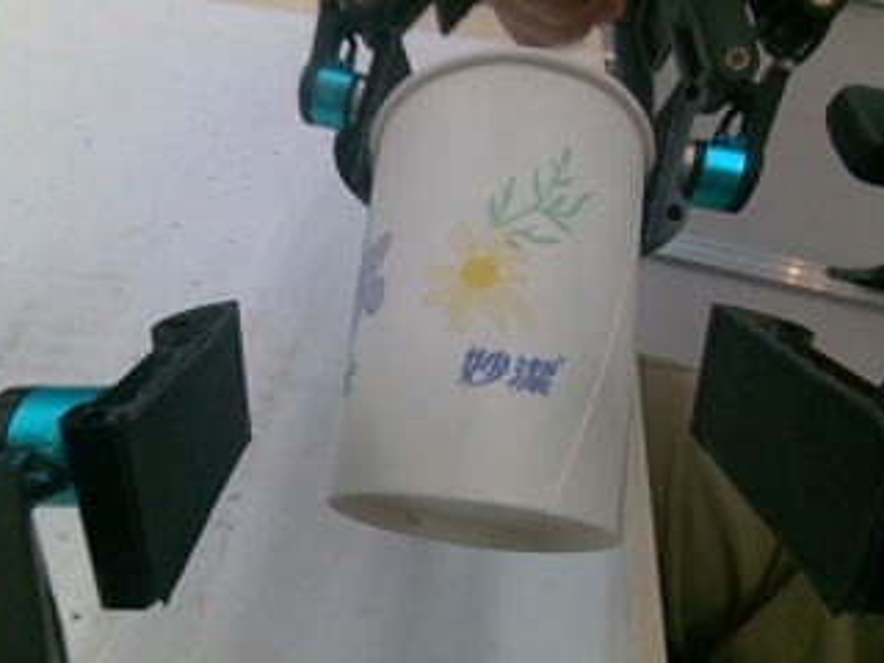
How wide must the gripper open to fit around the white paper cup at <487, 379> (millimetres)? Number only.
52
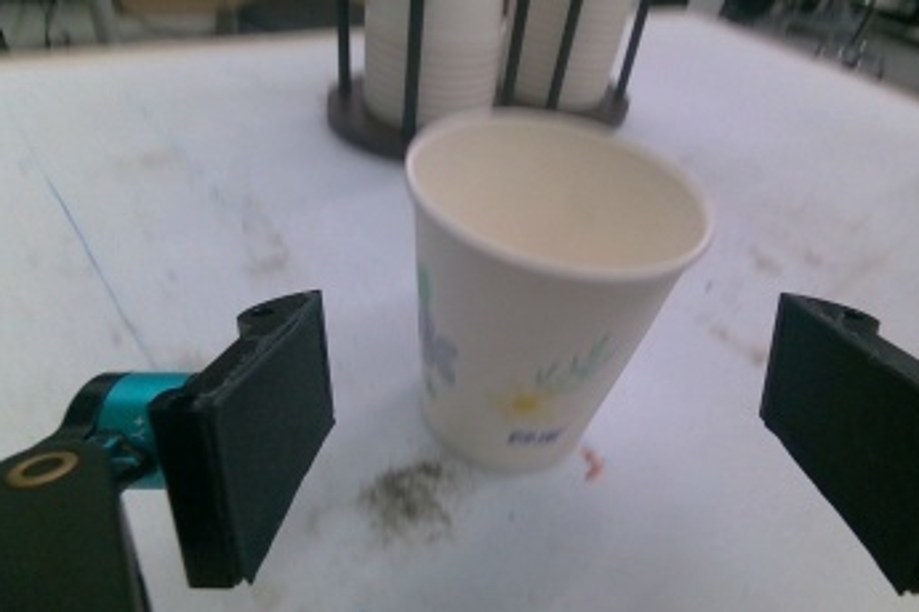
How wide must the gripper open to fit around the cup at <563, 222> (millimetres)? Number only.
61
